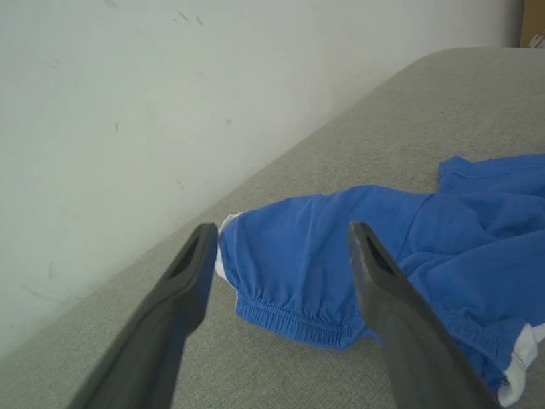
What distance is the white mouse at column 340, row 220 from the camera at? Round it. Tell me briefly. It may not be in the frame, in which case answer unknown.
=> unknown
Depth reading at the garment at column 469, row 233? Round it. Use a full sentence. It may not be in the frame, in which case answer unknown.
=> From where the picture was taken, the garment at column 469, row 233 is about 8 inches away.
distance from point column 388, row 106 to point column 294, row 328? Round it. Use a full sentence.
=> Between point column 388, row 106 and point column 294, row 328, the distance is 14 inches.
